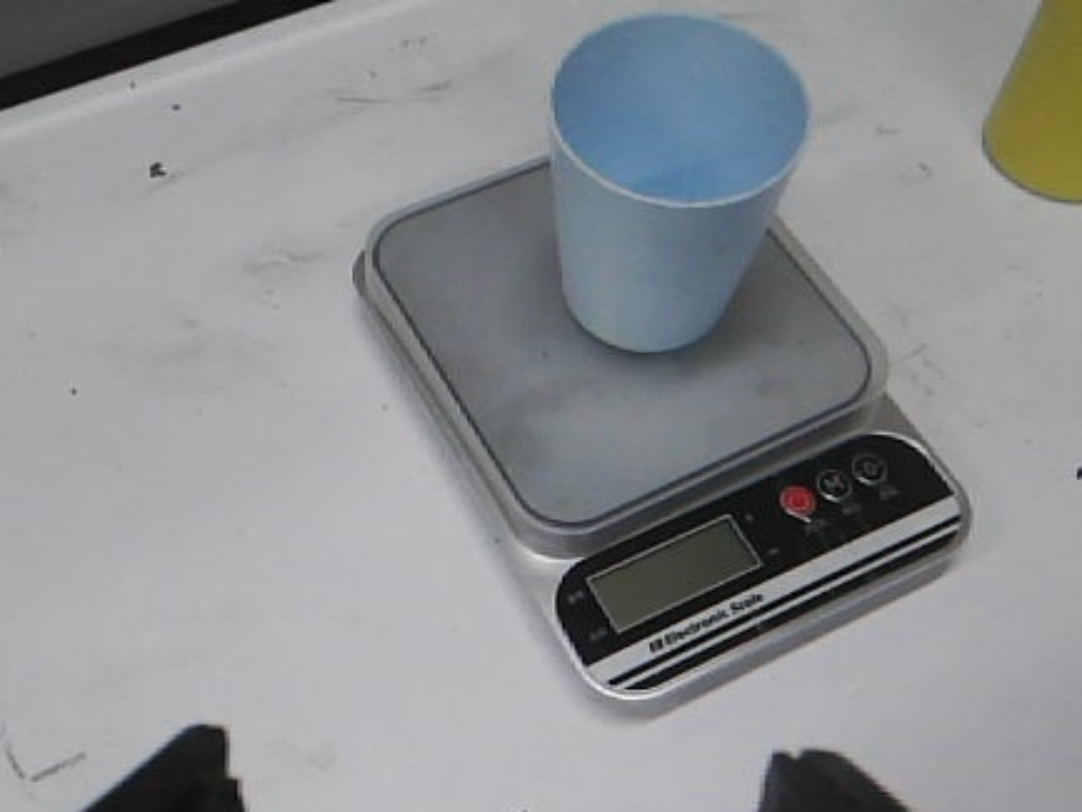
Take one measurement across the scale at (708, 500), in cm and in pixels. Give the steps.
Actual size ≈ 14.6 cm
Edge pixels: (481, 494), (840, 297)
Apparent size = √((840 - 481)² + (494 - 297)²) = 409 px
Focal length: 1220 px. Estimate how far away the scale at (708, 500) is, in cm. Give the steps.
Depth = focal length · actual size / apparent size = 1220 · 14.6 / 409 = 43.6 cm
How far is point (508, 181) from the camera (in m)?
0.445
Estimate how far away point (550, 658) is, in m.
0.400
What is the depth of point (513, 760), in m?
0.383
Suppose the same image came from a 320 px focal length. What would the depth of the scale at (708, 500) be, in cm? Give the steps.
Depth = focal length · actual size / apparent size = 320 · 14.6 / 409 = 11.4 cm
